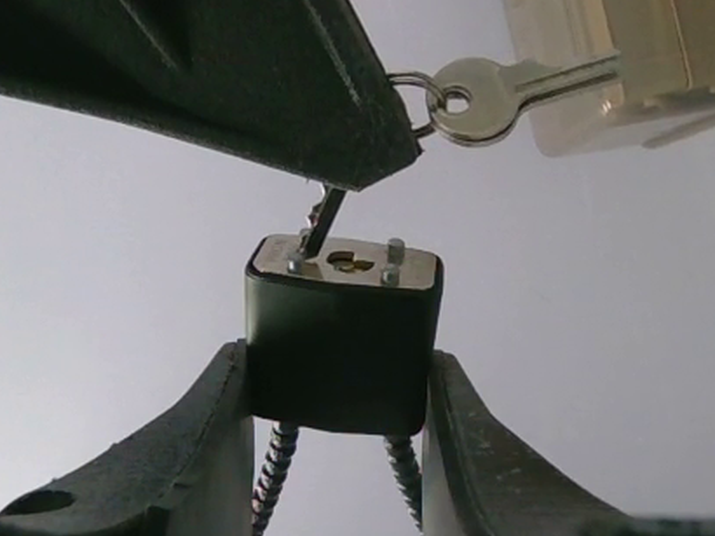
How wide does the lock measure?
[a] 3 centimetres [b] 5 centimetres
[a] 3 centimetres
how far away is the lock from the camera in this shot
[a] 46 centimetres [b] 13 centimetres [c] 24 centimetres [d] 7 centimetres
[b] 13 centimetres
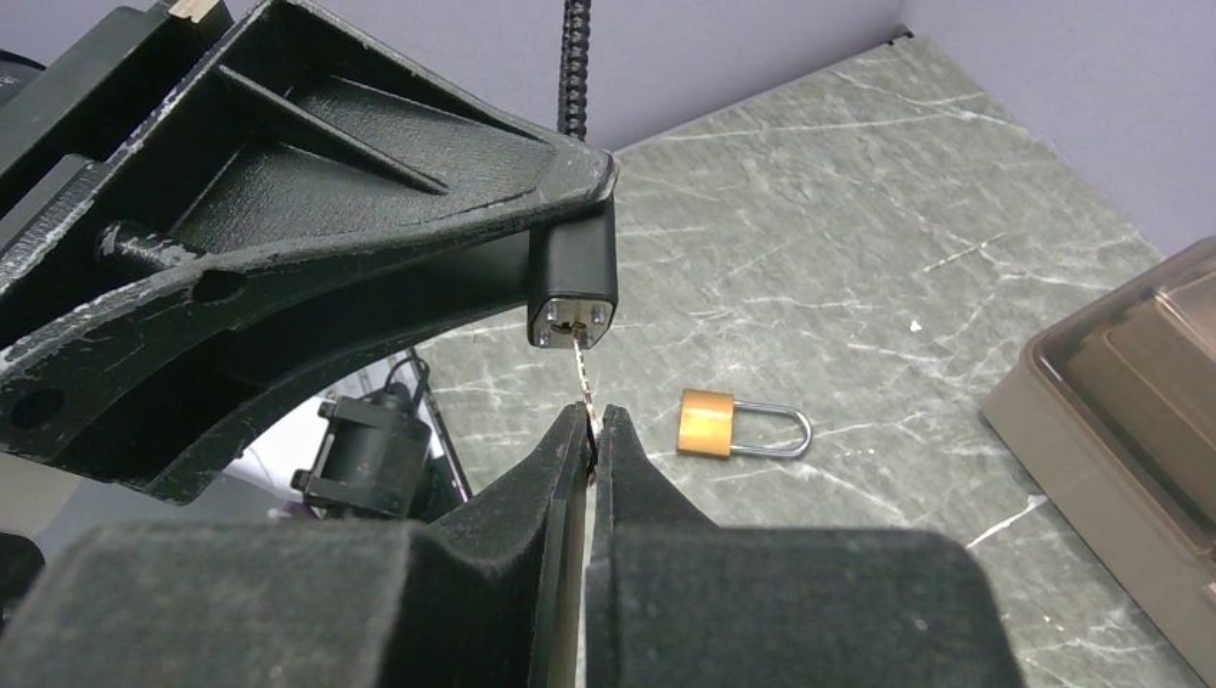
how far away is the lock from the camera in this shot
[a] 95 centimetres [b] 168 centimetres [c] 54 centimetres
[c] 54 centimetres
